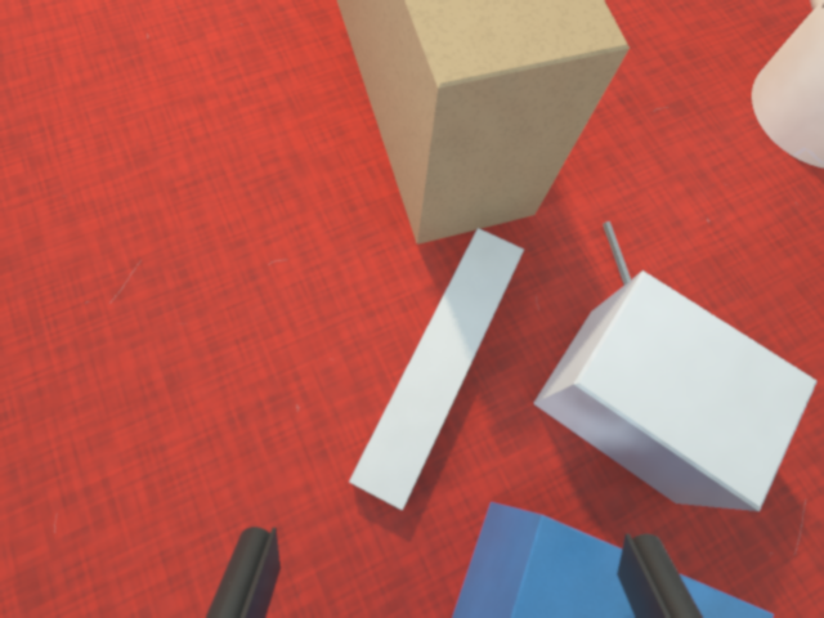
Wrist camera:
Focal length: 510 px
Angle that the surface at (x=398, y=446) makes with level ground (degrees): 0 degrees
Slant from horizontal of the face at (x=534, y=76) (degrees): 90 degrees
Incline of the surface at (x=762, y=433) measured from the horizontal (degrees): 0 degrees
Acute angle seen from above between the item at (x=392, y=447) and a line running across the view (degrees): 64 degrees
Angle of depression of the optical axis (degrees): 72 degrees
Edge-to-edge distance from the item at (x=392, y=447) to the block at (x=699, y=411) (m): 0.030 metres
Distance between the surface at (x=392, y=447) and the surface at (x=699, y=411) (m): 0.102 metres
